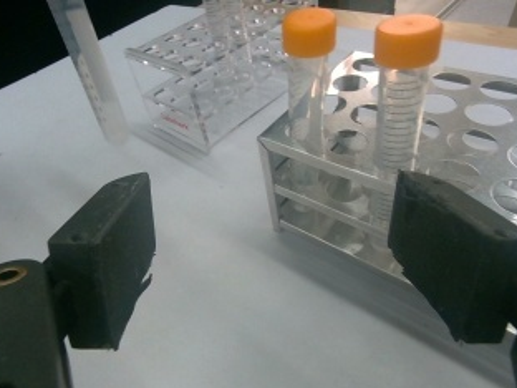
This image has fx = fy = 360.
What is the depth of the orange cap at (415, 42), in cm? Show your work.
Actual span ≈ 2.0 cm
Edge pixels: (375, 42), (439, 42)
Span in the image = 439 - 375 = 64 px
Depth = focal length × actual span / span in the image = 360 × 2.0 / 64 = 11.2 cm
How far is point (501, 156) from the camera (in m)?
0.14
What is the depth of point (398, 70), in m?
0.12
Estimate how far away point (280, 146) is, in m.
0.17
